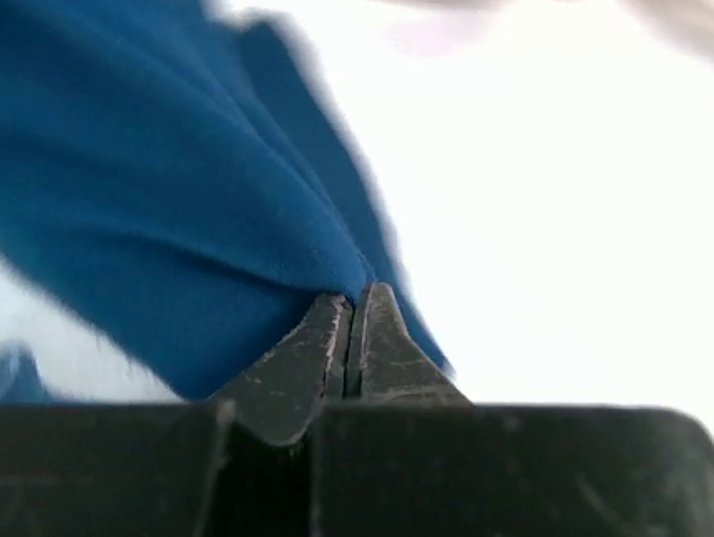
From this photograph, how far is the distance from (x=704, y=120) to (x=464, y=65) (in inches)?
6.75

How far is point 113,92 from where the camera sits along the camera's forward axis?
0.209m

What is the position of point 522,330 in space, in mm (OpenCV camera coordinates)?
(82, 30, 323)

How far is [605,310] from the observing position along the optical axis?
344mm

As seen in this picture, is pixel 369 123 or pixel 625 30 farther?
pixel 625 30

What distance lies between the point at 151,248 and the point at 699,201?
0.315 metres

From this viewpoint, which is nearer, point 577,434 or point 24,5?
point 577,434

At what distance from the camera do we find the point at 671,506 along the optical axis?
1.24 inches

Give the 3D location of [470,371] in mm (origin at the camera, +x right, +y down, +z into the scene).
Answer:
(54, 48, 311)

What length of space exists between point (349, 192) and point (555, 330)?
13.2 cm

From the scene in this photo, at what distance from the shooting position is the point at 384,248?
0.291 m

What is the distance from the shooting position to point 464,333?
1.018 feet

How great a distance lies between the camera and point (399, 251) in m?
0.298

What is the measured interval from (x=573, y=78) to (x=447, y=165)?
9.6cm

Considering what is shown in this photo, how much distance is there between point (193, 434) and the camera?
3.9 cm

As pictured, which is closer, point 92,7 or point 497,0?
point 92,7

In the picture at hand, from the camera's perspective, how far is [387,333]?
0.357 ft

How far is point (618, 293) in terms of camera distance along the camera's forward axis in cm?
34.8

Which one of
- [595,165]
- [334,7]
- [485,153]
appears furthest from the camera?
[595,165]

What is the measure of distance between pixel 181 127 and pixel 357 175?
0.094m

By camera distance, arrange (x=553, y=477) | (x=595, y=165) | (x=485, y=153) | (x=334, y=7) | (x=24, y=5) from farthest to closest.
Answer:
(x=595, y=165), (x=485, y=153), (x=334, y=7), (x=24, y=5), (x=553, y=477)

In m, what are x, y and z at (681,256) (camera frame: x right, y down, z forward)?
(0.188, -0.007, 0.368)

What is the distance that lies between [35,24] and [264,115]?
0.090 meters
